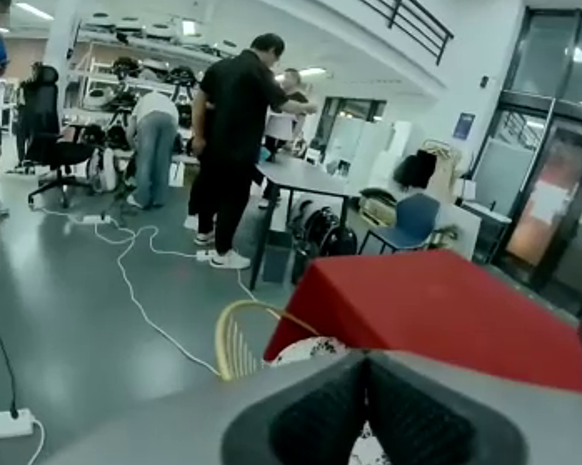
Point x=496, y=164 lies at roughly 3.20m from the camera.
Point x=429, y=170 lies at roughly 3.85m from the camera.
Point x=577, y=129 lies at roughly 1.94m from the camera.
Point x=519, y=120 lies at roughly 2.79m from the camera.
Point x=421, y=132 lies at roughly 4.16m from the camera.
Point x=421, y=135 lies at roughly 4.16m from the camera.
